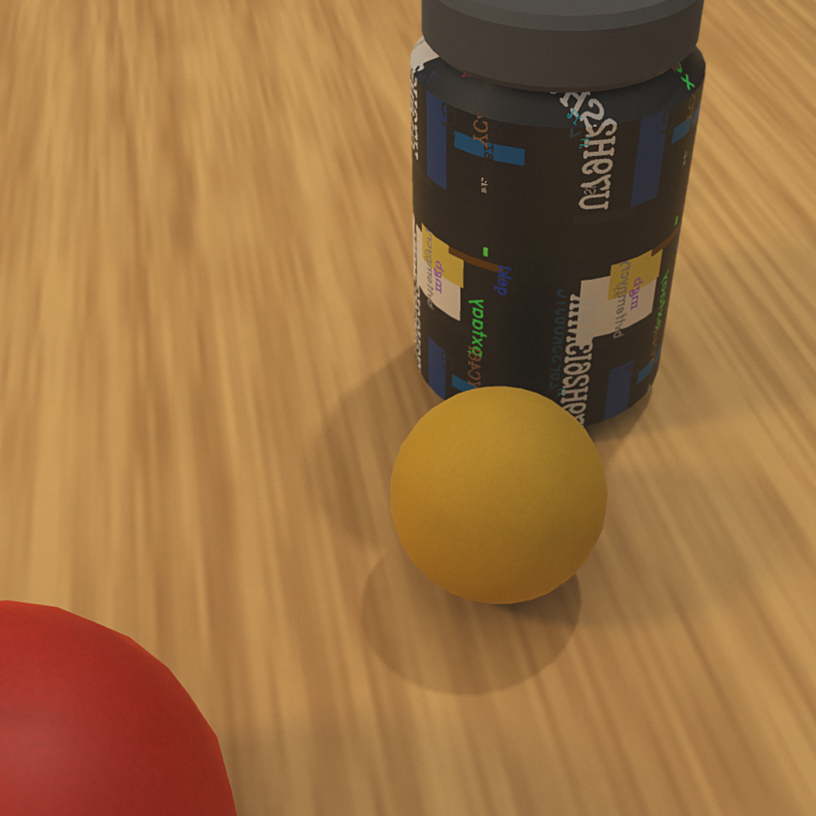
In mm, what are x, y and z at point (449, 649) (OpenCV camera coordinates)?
(8, 48, 232)

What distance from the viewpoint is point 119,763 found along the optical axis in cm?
14.6

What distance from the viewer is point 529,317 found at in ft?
0.82

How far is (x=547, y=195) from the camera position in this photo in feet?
0.76

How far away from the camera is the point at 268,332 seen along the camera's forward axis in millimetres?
312

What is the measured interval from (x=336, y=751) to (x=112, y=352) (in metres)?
0.14

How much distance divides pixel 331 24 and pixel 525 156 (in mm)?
268

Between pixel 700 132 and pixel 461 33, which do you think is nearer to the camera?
pixel 461 33

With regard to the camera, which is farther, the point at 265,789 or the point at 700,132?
the point at 700,132

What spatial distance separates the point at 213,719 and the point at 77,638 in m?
0.07

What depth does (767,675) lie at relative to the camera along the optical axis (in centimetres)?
22.6

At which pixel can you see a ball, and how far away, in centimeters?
[498, 495], 21.2 centimeters

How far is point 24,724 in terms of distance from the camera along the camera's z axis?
144 millimetres

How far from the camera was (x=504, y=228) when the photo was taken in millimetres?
238

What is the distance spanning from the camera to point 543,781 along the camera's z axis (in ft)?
0.69

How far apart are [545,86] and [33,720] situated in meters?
0.14

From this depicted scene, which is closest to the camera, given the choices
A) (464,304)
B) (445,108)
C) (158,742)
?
(158,742)

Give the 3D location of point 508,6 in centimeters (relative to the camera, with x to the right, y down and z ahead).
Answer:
(1.9, -7.4, 21.4)
